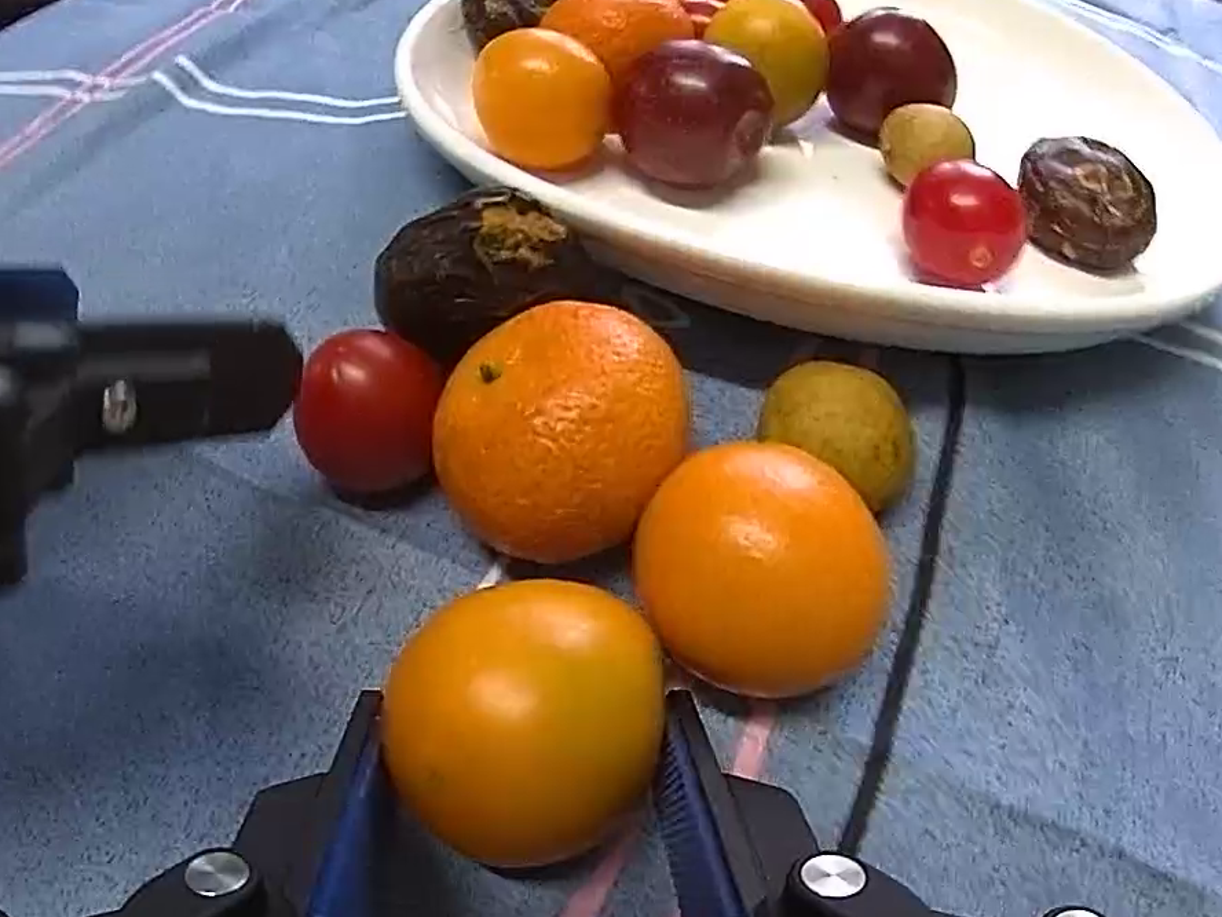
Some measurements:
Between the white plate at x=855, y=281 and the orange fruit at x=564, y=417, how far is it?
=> Somewhere around 5.7cm.
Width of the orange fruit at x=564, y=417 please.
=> That'd be about 3.8cm.
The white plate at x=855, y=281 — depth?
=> 13.5cm or so.
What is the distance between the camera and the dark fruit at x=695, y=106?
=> Its depth is about 18.1cm.
